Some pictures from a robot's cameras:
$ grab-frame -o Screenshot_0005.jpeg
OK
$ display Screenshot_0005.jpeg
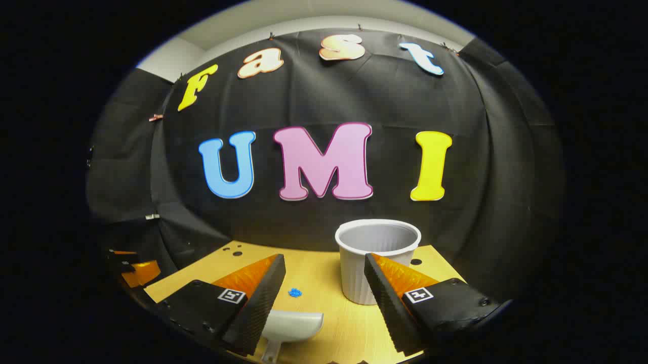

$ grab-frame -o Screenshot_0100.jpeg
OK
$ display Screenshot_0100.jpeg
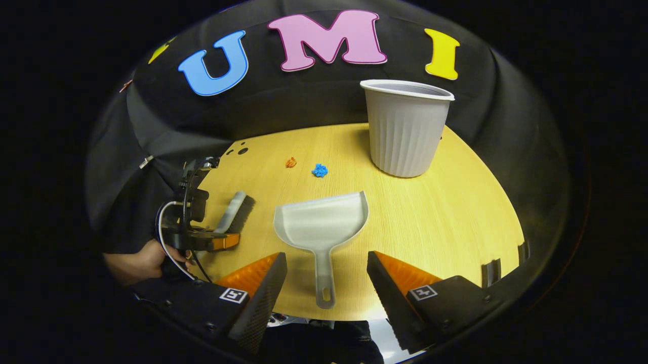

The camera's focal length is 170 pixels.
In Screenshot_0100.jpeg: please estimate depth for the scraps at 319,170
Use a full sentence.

The camera sees the scraps at 319,170 at a depth of 44.7 cm.

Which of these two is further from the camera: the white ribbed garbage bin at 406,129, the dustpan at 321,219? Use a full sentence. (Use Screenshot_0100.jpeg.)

As for the white ribbed garbage bin at 406,129 and the dustpan at 321,219, the farther away is the dustpan.

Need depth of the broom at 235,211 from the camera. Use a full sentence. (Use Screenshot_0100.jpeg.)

The broom at 235,211 has a depth from the camera of 36.2 cm.

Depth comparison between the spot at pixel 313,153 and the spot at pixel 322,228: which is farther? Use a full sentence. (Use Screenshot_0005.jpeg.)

In terms of distance to the camera, between the spot at pixel 313,153 and the spot at pixel 322,228 the larger belongs to the spot at pixel 322,228.

